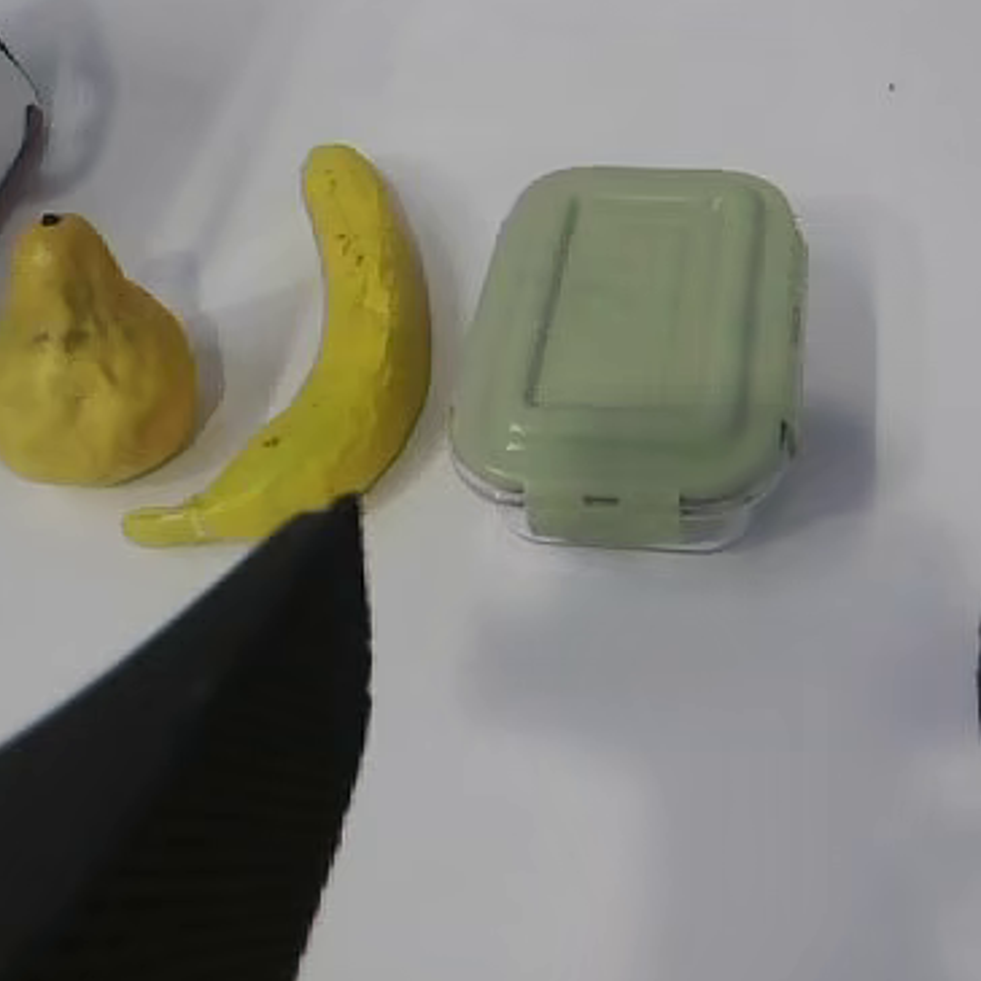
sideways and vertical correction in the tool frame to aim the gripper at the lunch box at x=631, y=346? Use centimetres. left: 0.8 centimetres; down: 10.6 centimetres
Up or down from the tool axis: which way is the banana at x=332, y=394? down
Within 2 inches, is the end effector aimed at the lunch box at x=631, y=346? no
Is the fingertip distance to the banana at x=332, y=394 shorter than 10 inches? no
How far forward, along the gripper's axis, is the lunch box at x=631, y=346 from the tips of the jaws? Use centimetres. 27.0 centimetres
